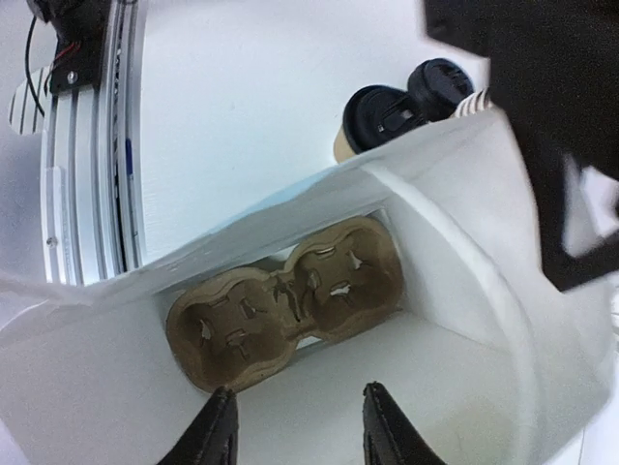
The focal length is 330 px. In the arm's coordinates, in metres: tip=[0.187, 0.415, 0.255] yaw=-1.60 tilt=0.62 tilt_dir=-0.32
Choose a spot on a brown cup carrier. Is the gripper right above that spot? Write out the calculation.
Brown cup carrier: pixel (235, 329)
Where the gripper would land: (254, 320)
Error right in the image: about -0.018 m
Error up in the image: about -0.010 m
Image right, in the arm's axes = (cos(yaw), sin(yaw)) = (cos(-1.60), sin(-1.60)) = (-0.029, -1.000)
Image up, in the arm's axes = (-sin(yaw), cos(yaw)) = (1.000, -0.029)
Move = error right * image right + error up * image up = -0.018 * (-0.029, -1.000) + (-0.010) * (1.000, -0.029) = (-0.009, 0.018) m
New position = tip + move = (0.187, 0.415) + (-0.009, 0.018) = (0.178, 0.433) m
Length of the move = sqrt((-0.009)^2 + 0.018^2) = 0.02012 m
Lined up (within 0.02 m)? 0.02012 >= 0.02, so no
